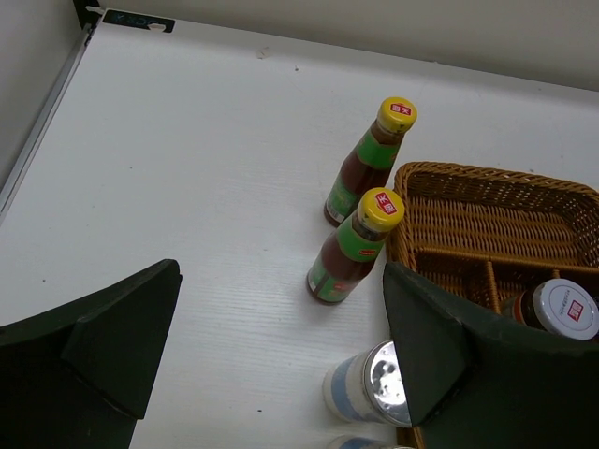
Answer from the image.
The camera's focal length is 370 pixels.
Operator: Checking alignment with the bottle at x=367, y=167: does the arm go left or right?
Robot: right
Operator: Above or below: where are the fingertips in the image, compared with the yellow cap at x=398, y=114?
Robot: below
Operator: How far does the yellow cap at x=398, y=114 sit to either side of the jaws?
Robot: 9.5 cm to the right
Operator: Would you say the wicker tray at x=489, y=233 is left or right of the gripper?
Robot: right
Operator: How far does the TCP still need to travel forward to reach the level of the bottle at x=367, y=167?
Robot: 20.0 cm
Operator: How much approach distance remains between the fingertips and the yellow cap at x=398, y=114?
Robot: 19.6 cm
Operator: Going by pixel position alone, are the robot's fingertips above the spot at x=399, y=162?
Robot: no
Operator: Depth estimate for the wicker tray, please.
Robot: 49.4 cm
